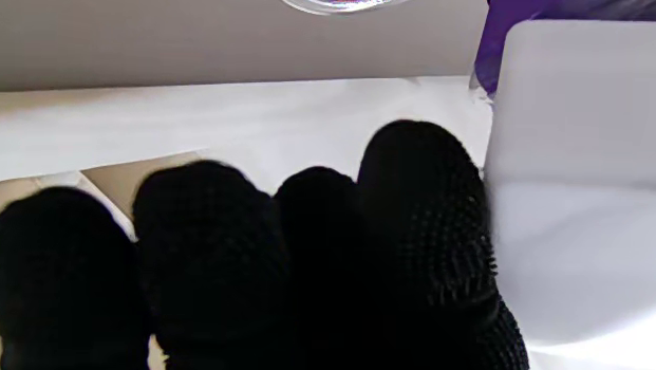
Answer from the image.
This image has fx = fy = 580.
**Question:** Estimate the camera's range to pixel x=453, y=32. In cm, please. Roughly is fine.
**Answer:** Its depth is about 60 cm.

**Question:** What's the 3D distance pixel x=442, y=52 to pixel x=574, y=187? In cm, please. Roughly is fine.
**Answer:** Somewhere around 57 cm.

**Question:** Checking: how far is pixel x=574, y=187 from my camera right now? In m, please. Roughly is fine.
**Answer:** Looks like 0.09 m.

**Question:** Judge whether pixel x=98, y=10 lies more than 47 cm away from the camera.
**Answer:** No.

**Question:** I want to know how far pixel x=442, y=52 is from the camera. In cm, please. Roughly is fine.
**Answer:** About 64 cm from the camera.

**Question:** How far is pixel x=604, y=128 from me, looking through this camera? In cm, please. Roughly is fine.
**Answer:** Approximately 10 cm.

